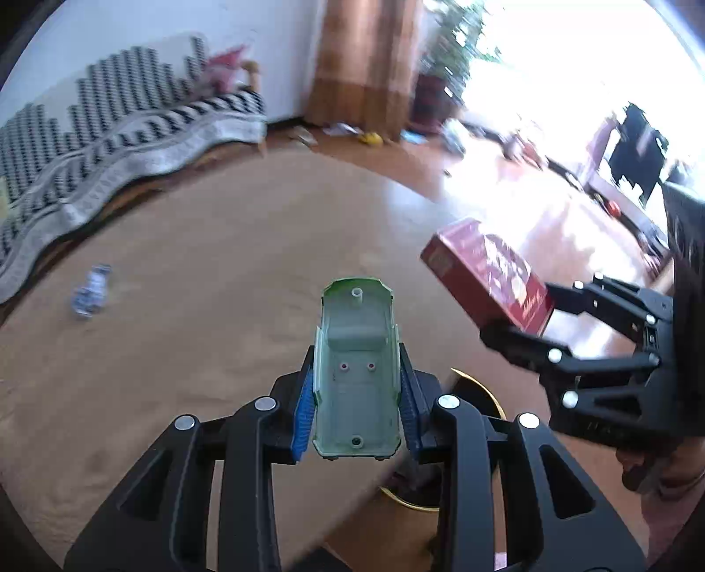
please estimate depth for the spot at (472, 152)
212.7 cm
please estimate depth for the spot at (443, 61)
173.8 cm
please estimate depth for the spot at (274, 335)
24.5 cm
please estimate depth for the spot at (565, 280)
111.4 cm
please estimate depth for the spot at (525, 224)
140.7 cm
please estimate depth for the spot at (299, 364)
22.8 cm
